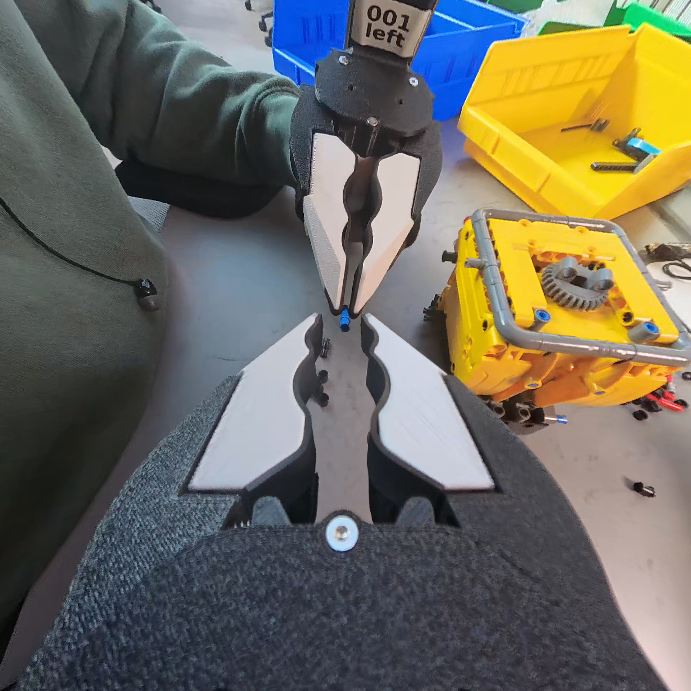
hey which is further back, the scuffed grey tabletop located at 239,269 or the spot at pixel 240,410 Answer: the scuffed grey tabletop located at 239,269
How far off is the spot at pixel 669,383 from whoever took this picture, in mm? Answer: roughly 231 millimetres
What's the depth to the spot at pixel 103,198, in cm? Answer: roughly 18.6 centimetres
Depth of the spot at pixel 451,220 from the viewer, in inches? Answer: roughly 12.9 inches
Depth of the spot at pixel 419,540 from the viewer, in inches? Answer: roughly 2.0 inches
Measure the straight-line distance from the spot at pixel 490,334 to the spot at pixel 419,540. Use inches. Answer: roughly 4.1 inches
